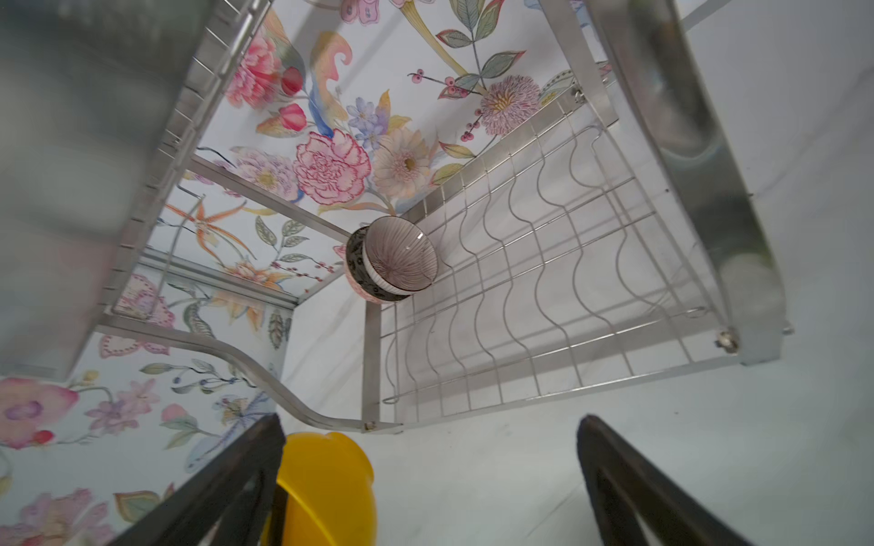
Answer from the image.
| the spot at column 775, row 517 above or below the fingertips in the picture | below |
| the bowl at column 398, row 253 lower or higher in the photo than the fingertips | higher |
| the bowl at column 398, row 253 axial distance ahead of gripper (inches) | 13.9 |
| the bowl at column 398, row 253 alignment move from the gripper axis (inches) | left: 1.8, down: 4.1 |
